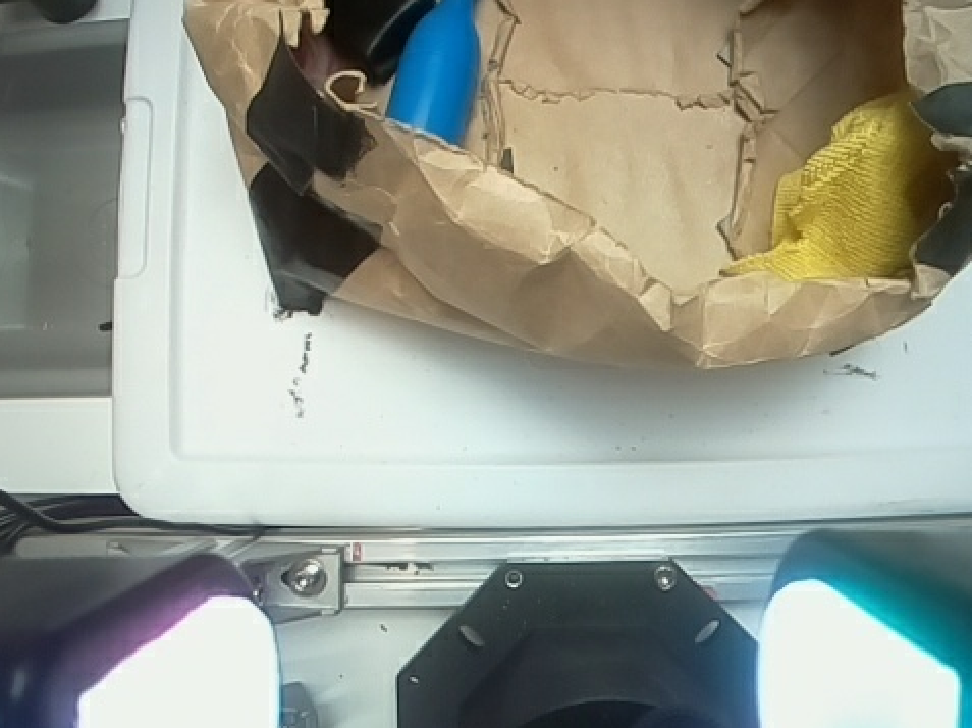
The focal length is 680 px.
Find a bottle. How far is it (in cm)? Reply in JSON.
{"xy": [437, 82], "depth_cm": 27.2}
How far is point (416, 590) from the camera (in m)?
0.281
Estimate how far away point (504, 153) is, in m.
0.293
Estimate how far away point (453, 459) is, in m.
0.282
